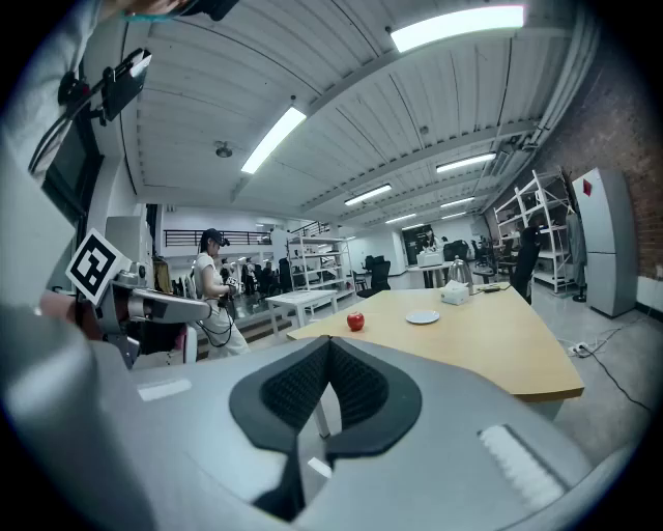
[request] Let me check the distance from the spot at [350, 192] to the apple seen at [356, 322].
[reply] The distance of the spot at [350, 192] from the apple seen at [356, 322] is about 3.35 metres.
[request] In this picture, how far from the camera is the apple seen at [356, 322]?
[reply] The distance between the lens and the apple seen at [356, 322] is 0.65 metres.
[request] Camera distance of the spot at [257, 271]?
[reply] The camera sees the spot at [257, 271] at a depth of 4.53 metres.
[request] Can you tell me whether the spot at [261, 178] or the spot at [350, 192] is closer to the camera?
[reply] Of the spot at [261, 178] and the spot at [350, 192], nearest the camera position is the spot at [261, 178].
[request] Which is further off, the spot at [303, 163] or the spot at [376, 262]?
[reply] Between the spot at [303, 163] and the spot at [376, 262], the one lying at greater depth is the spot at [376, 262].
[request] Measure how far the spot at [354, 248] and the spot at [303, 163] are from each other.
[reply] The spot at [354, 248] and the spot at [303, 163] are 4.35 metres apart.
